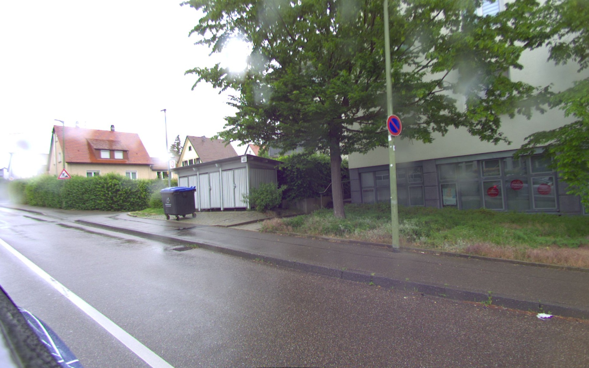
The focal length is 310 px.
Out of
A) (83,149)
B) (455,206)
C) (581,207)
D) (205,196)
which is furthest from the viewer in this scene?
(83,149)

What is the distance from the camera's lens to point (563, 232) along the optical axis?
6358 millimetres

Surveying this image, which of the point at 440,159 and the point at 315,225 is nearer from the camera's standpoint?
the point at 315,225

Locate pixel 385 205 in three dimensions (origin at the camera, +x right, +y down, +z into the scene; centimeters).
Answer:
(340, 76, 1085)

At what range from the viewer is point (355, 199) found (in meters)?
13.4

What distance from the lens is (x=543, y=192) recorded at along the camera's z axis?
9557 millimetres

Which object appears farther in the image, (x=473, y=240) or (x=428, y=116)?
(x=428, y=116)

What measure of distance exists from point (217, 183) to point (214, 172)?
1.68ft

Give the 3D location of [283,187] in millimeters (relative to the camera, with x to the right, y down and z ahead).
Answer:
(-277, 194, 12522)

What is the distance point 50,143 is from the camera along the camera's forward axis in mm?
40889

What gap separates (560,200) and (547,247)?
17.9 feet

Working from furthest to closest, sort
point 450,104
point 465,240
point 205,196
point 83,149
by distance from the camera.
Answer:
point 83,149, point 205,196, point 450,104, point 465,240

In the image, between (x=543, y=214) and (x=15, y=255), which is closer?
(x=15, y=255)

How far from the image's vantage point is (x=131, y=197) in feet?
72.1

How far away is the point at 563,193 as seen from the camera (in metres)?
9.14

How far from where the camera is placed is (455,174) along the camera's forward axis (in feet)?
36.9

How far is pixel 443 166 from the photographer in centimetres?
1143

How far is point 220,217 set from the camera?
12370mm

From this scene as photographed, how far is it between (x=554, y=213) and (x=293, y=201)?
8.97m

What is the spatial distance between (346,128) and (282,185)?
478 centimetres

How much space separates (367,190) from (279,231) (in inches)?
250

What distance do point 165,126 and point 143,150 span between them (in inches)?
1181

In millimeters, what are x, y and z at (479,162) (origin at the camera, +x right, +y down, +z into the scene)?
(6545, -694, 10568)
